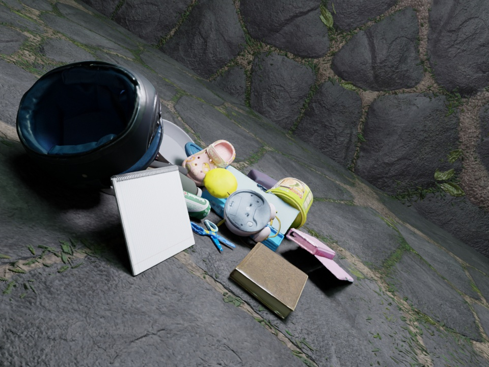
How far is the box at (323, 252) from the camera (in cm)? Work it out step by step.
Edges: (289, 229), (353, 280)
Real size across the line of sight ≈ 22.3 cm
Size in the image = sqrt((353 - 289)^2 + (280 - 229)^2) = 82 px
Focal length ≈ 470 px
Depth = focal length * real size / size in the image = 470 * 22.3 / 82 = 127.8 cm
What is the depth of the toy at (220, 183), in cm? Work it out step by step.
Edges: (202, 183), (237, 183)
Real size across the line of sight ≈ 9.2 cm
Size in the image = 237 - 202 = 35 px
Depth = focal length * real size / size in the image = 470 * 9.2 / 35 = 123.5 cm
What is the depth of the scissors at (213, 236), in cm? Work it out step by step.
Edges: (190, 222), (235, 247)
Real size across the line of sight ≈ 12.2 cm
Size in the image = sqrt((235 - 190)^2 + (247 - 222)^2) = 51 px
Depth = focal length * real size / size in the image = 470 * 12.2 / 51 = 112.4 cm
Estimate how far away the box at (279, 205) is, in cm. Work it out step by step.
Edges: (203, 190), (282, 239)
Real size across the line of sight ≈ 25.6 cm
Size in the image = sqrt((282 - 203)^2 + (239 - 190)^2) = 93 px
Depth = focal length * real size / size in the image = 470 * 25.6 / 93 = 129.4 cm
